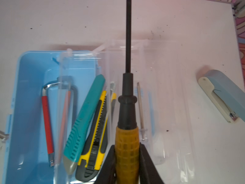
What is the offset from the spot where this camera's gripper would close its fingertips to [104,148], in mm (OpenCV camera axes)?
(-33, 39, 82)

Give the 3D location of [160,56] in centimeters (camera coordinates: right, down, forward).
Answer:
(11.9, -10.1, 31.3)

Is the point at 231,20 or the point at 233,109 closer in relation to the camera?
the point at 233,109

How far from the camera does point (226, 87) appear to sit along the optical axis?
248mm

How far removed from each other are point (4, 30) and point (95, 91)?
0.34 m

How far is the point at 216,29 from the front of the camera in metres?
0.34

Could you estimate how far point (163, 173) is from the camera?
0.26 m

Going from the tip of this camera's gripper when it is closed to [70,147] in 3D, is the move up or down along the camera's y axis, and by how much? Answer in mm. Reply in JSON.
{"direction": "down", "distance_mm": 35}

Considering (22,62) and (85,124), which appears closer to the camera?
(85,124)

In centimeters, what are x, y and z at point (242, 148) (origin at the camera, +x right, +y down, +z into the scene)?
(33.8, 14.8, 27.7)

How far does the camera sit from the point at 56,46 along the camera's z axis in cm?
30.0

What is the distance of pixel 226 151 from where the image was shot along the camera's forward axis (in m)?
0.27

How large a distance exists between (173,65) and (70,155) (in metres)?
0.33

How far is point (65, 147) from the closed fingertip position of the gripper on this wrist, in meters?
0.13

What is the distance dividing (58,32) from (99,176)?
36.7 centimetres

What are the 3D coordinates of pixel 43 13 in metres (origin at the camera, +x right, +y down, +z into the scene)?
(-0.237, -0.219, 0.316)

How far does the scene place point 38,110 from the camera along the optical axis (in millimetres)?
256

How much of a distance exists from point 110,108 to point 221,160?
335 millimetres

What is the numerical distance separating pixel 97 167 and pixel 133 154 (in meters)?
0.12

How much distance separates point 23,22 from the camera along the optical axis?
0.31m

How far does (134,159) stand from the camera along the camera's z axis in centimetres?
7.8

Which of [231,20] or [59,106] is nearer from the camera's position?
[59,106]

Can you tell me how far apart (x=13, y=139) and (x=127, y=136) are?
0.776 feet

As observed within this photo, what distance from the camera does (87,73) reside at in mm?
288

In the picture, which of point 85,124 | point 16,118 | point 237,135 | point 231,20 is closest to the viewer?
point 85,124

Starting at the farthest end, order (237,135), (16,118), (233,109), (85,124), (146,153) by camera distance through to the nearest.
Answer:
(237,135) → (233,109) → (16,118) → (85,124) → (146,153)

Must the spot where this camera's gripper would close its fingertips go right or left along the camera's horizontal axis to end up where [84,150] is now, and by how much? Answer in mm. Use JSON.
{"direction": "left", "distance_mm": 65}
